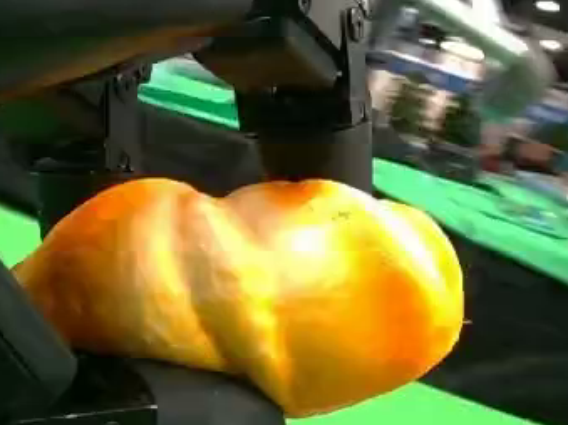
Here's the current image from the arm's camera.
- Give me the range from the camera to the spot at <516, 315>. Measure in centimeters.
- 95.0 cm.
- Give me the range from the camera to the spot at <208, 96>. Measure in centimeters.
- 122.6 cm.
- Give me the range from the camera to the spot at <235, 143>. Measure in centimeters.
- 100.4 cm.
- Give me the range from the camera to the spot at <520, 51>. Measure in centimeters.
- 155.0 cm.
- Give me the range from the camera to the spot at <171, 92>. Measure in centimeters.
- 117.0 cm.
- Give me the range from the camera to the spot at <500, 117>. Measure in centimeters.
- 168.3 cm.
